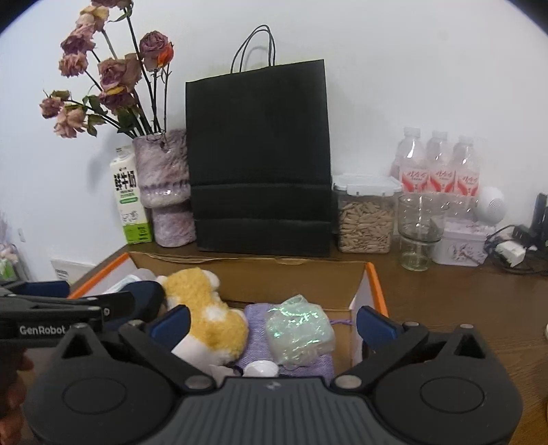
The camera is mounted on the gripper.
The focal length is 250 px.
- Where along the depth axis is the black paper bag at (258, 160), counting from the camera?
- 39.8 cm
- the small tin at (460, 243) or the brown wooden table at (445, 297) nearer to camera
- the brown wooden table
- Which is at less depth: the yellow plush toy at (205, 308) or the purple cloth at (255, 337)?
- the yellow plush toy
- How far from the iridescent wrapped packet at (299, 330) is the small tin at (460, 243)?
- 33.7 cm
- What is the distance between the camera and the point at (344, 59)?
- 37.6 cm
